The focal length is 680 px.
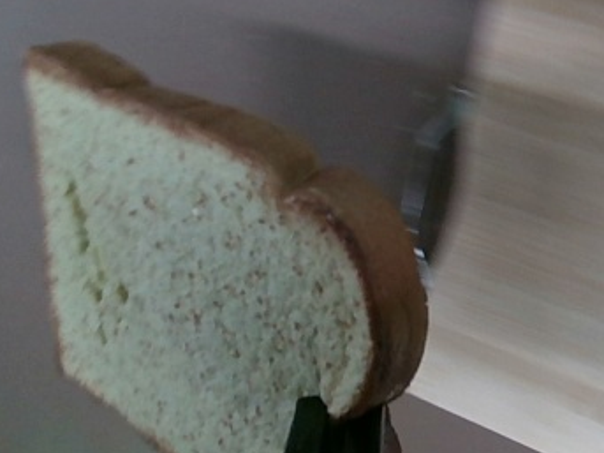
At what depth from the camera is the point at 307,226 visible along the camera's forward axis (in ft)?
0.476

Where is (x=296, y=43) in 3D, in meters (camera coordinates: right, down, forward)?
(-0.002, -0.088, 0.324)

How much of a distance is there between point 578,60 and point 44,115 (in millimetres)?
191

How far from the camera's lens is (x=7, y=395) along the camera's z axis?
2.084 ft

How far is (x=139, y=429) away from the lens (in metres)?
0.216

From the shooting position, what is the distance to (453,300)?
1.099 feet

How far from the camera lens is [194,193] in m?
0.167

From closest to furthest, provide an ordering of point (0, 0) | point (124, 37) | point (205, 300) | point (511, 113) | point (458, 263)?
point (205, 300), point (511, 113), point (458, 263), point (124, 37), point (0, 0)

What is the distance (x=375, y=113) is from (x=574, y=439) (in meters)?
0.190

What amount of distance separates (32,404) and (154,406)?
0.464 m

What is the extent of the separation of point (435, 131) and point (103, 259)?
0.164m

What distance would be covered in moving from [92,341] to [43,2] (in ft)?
0.834

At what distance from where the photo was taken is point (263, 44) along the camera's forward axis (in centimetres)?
33.5

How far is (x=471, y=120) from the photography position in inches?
11.45

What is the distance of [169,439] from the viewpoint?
0.204 metres

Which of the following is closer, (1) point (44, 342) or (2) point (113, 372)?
(2) point (113, 372)

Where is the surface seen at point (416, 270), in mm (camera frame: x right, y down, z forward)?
(26, 10, 153)

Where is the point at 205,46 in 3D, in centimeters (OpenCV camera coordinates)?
(-4.9, -9.3, 35.3)

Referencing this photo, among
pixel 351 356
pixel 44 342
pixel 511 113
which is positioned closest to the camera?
pixel 351 356

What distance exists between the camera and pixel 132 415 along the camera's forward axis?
21.6 centimetres

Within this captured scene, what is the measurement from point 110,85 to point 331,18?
0.472 ft

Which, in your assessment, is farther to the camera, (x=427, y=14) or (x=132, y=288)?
(x=427, y=14)

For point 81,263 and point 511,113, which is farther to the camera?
point 511,113
